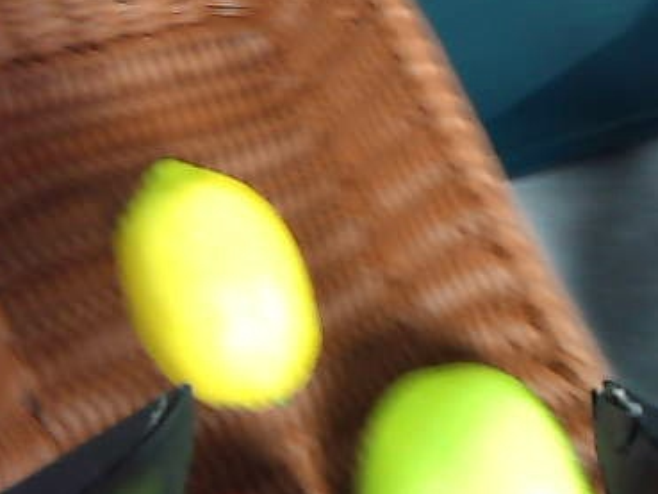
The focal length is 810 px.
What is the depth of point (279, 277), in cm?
24.5
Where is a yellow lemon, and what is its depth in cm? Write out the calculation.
Pixel: (218, 286)
Edge pixels: (177, 161), (255, 409)
Apparent size = √((255 − 177)² + (409 − 161)²) = 260 px
Physical size ≈ 8.1 cm
Depth = focal length × physical size / apparent size = 810 × 8.1 / 260 = 25.2 cm
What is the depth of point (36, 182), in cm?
28.1
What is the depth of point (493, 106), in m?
0.35
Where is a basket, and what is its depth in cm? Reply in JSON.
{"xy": [29, 106], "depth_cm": 28.8}
